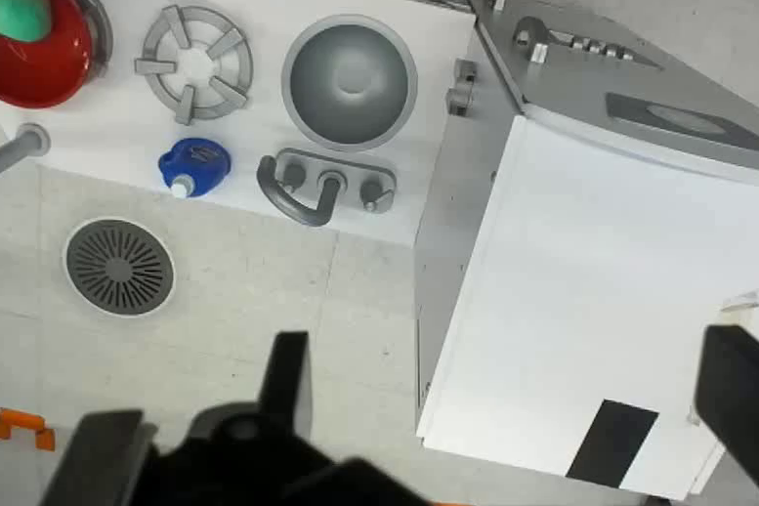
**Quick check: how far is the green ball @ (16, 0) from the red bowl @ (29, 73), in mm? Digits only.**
101

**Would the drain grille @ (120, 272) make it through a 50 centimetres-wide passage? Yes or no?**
Yes

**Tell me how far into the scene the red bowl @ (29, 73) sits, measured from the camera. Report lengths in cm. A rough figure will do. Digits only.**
84

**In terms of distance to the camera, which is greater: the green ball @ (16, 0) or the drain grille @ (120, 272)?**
drain grille

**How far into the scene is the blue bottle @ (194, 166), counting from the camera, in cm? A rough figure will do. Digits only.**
82

